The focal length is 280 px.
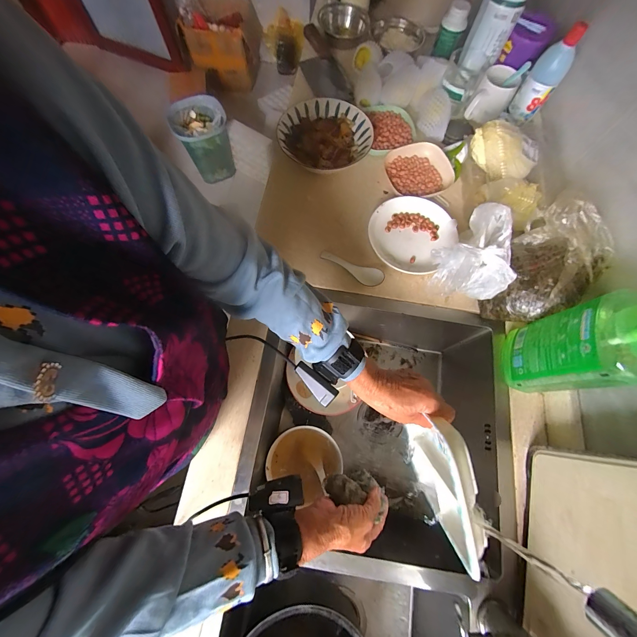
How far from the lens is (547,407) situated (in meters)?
0.481

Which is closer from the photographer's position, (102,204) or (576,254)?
(102,204)

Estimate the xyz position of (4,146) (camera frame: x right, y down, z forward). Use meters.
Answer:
(-0.139, -0.076, 0.123)

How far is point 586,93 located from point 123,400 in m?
0.968

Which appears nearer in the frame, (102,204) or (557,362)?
(102,204)

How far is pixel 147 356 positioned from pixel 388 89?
2.691ft

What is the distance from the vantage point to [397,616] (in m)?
0.554

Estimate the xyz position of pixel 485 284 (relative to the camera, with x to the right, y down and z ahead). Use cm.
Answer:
(29.2, -6.0, 48.7)

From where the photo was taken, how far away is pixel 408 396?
0.372 metres

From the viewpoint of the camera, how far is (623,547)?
294 mm

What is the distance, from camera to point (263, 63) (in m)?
2.126

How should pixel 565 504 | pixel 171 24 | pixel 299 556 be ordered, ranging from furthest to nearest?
1. pixel 171 24
2. pixel 565 504
3. pixel 299 556

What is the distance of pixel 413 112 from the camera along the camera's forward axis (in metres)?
0.680

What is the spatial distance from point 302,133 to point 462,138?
360mm

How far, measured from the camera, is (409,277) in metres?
0.563

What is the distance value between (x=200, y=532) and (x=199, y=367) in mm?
188

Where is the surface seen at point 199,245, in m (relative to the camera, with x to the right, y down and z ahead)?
(-0.103, -0.063, 0.241)

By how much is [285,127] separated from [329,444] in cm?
71.1

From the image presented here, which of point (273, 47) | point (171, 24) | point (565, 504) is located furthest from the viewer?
point (273, 47)

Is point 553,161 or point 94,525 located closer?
point 94,525

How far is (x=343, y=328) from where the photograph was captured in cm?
36.5

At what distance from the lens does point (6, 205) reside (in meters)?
0.131

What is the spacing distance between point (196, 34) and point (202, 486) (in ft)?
8.590
